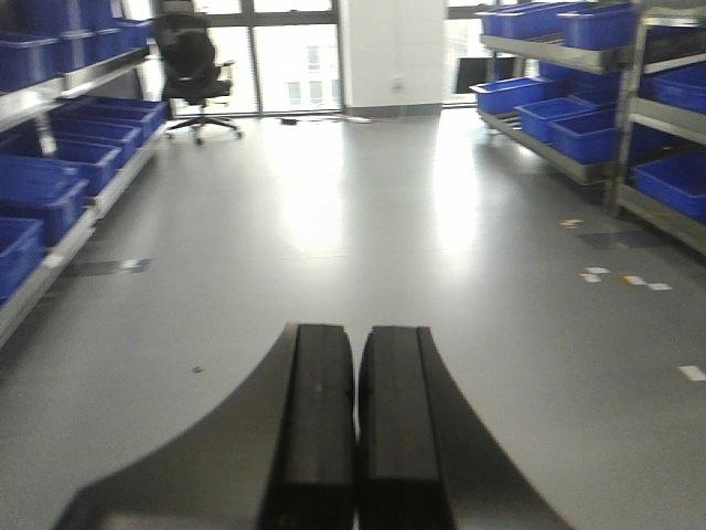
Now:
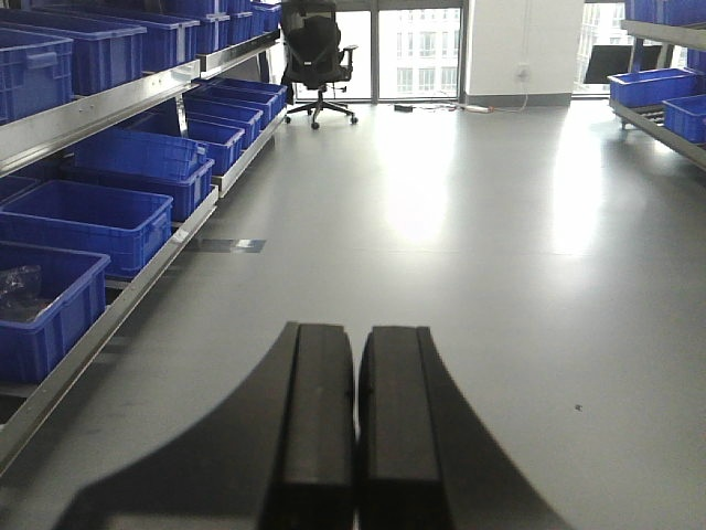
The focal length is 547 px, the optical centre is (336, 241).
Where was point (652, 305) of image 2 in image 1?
[524, 288]
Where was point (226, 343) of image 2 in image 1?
[117, 369]
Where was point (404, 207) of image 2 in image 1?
[295, 216]
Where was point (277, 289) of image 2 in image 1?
[170, 308]
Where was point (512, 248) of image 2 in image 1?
[400, 248]
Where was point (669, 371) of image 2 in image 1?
[543, 346]
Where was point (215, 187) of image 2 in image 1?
[89, 208]
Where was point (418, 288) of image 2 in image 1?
[315, 293]
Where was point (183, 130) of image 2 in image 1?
[52, 151]
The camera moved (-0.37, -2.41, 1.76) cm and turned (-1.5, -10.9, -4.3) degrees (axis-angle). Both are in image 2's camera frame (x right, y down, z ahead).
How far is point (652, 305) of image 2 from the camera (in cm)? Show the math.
In image 1: (524, 288)
Lens distortion: small
Without the rotation = (524, 288) rotated by (1.5, 10.9, 4.3) degrees = (645, 296)
Disparity in y = 296 − 305 = -9 px, too small to triangulate
Estimated depth ≈ 181.6 cm
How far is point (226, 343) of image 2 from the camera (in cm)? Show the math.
In image 1: (117, 369)
Lens distortion: small
Without the rotation = (117, 369) rotated by (1.5, 10.9, 4.3) degrees = (223, 335)
Disparity in y = 335 − 343 = -8 px, too small to triangulate
Estimated depth ≈ 171.3 cm
